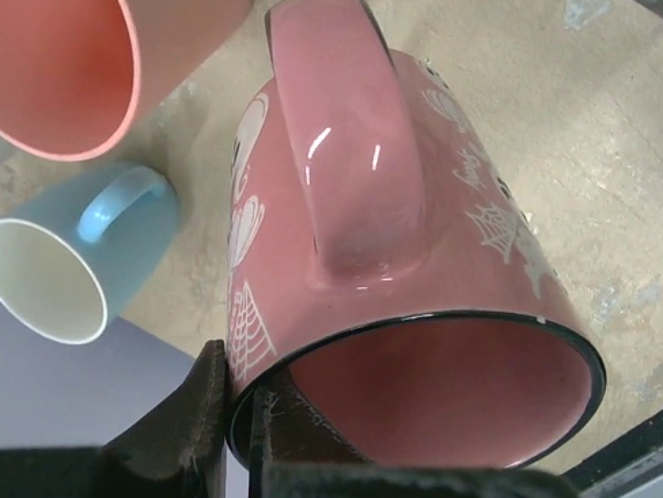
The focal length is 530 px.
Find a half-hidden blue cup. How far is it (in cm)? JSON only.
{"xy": [75, 252], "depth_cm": 26.0}
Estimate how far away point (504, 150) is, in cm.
26.5
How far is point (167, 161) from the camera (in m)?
0.339
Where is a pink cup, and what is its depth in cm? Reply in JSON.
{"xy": [63, 34], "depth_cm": 22.9}
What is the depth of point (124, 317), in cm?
44.3
